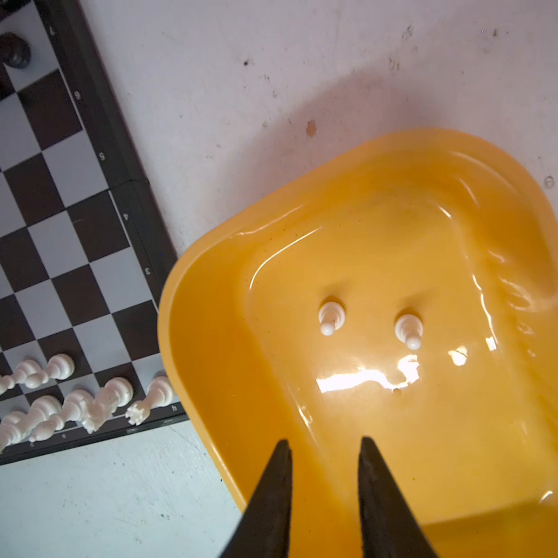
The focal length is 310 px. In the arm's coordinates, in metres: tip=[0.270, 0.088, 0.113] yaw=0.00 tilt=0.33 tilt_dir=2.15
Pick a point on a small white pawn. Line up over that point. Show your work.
Small white pawn: pixel (69, 405)
Going straight down, the gripper lands at: (347, 335)
Gap right in the picture ~ -0.178 m
Gap up in the picture ~ -0.049 m
Picture right, in the arm's axes = (cos(yaw), sin(yaw)) = (cos(0.00), sin(0.00)) = (1.000, 0.000)
Picture up, in the arm's axes = (-sin(yaw), cos(yaw)) = (0.000, 1.000)
Move = gap right * picture right + gap up * picture up = -0.178 * (1.000, 0.000) + (-0.049) * (0.000, 1.000) = (-0.178, -0.049) m
Target = tip + move = (0.270, 0.088) + (-0.178, -0.049) = (0.092, 0.039) m
Distance to move = sqrt((-0.178)**2 + (-0.049)**2) = 0.185 m
Lined up before the move (within 0.02 m)? 0.185 >= 0.02, so no
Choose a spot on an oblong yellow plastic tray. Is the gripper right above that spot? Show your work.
Oblong yellow plastic tray: pixel (419, 227)
Going straight down, the gripper lands at: (347, 335)
Gap right in the picture ~ 0.038 m
Gap up in the picture ~ 0.060 m
Picture right, in the arm's axes = (cos(yaw), sin(yaw)) = (cos(0.00), sin(0.00)) = (1.000, 0.000)
Picture up, in the arm's axes = (-sin(yaw), cos(yaw)) = (0.000, 1.000)
Move = gap right * picture right + gap up * picture up = 0.038 * (1.000, 0.000) + 0.060 * (0.000, 1.000) = (0.038, 0.060) m
Target = tip + move = (0.270, 0.088) + (0.038, 0.060) = (0.308, 0.148) m
Distance to move = sqrt(0.038**2 + 0.060**2) = 0.071 m
Lined up (within 0.02 m)? 0.071 >= 0.02, so no
